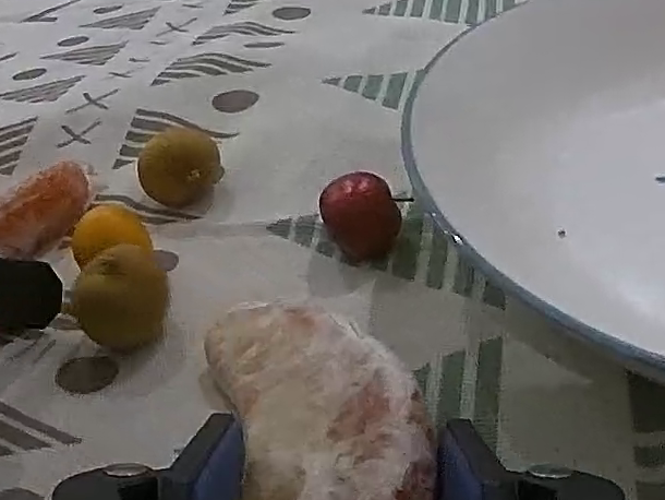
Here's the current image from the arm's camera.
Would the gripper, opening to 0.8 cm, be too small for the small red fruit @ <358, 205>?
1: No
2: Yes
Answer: 2
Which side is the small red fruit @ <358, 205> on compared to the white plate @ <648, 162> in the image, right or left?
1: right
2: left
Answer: 2
